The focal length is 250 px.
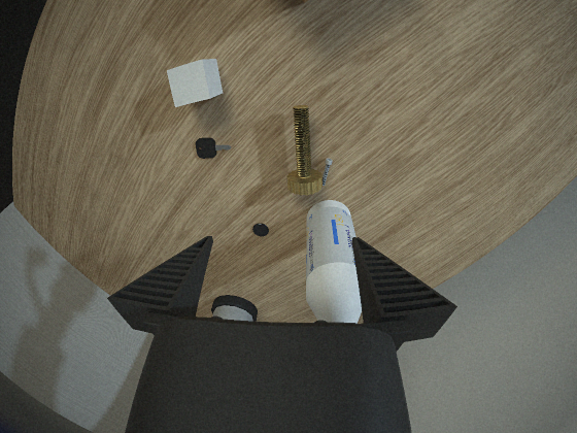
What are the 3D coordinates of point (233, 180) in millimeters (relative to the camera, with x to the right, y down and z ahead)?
(-68, -43, 295)

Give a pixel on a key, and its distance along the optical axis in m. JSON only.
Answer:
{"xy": [208, 147], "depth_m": 0.268}

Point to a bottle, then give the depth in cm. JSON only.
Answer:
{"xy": [331, 264], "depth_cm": 21.6}

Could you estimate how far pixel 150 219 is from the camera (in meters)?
0.34

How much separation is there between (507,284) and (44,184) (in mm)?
986

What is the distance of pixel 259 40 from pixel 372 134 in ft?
0.51

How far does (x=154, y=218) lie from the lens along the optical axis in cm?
33.9

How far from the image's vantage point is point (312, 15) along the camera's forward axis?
18.2 centimetres

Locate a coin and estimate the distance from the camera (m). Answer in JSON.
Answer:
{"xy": [261, 229], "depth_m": 0.334}

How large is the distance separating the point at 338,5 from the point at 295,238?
290 millimetres

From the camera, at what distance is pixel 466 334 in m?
0.39

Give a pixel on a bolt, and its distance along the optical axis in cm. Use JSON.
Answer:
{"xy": [303, 175], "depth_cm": 25.7}

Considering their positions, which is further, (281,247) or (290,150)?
(281,247)

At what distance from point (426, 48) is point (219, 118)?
9.28 inches

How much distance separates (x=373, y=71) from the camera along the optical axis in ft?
0.69

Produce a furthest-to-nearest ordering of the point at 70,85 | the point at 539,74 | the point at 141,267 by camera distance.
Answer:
the point at 141,267 > the point at 70,85 > the point at 539,74

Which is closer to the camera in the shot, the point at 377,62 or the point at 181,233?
the point at 377,62

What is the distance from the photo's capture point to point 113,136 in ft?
0.86

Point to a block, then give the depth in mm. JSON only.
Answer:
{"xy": [195, 81], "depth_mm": 192}

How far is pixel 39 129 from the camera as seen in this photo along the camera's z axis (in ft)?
0.82

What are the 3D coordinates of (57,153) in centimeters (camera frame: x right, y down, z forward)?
(-39.2, -10.3, 27.7)

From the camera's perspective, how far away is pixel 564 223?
30.8 cm
